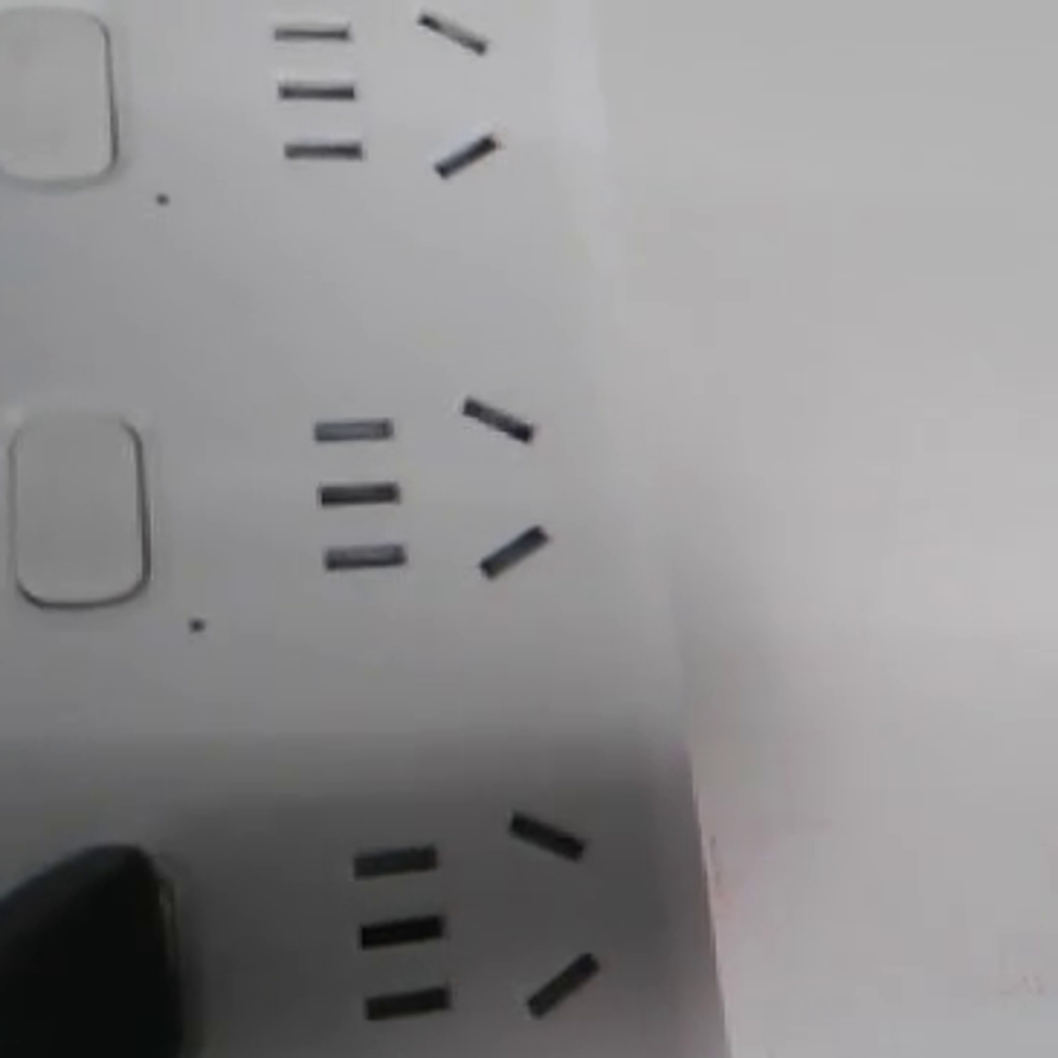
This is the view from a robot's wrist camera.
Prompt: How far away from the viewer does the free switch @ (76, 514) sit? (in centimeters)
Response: about 12.2 centimeters

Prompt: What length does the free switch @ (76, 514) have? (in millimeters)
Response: about 17 millimeters

